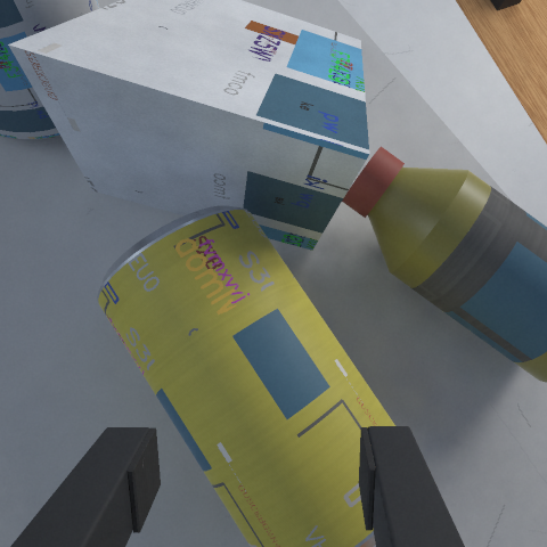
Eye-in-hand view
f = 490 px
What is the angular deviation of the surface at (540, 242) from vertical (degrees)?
75

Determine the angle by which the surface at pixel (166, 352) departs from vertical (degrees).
49

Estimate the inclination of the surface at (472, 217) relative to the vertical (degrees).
84

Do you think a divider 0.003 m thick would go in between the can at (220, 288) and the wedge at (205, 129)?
Yes

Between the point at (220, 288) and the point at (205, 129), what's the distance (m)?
0.051

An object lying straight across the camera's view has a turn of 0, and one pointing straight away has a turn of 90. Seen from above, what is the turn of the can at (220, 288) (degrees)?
56

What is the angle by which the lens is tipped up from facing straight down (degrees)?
16

